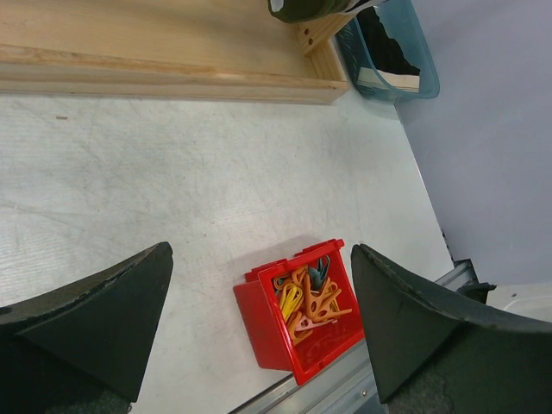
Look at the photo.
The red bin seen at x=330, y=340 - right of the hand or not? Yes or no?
yes

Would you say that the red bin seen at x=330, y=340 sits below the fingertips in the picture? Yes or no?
Yes.

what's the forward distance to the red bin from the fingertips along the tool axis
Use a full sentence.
The approach-axis offset between the TCP and the red bin is 5.6 cm.

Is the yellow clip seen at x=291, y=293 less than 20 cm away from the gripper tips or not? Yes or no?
no

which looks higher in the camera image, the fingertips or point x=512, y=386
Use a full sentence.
In the camera image, the fingertips appear higher than point x=512, y=386.

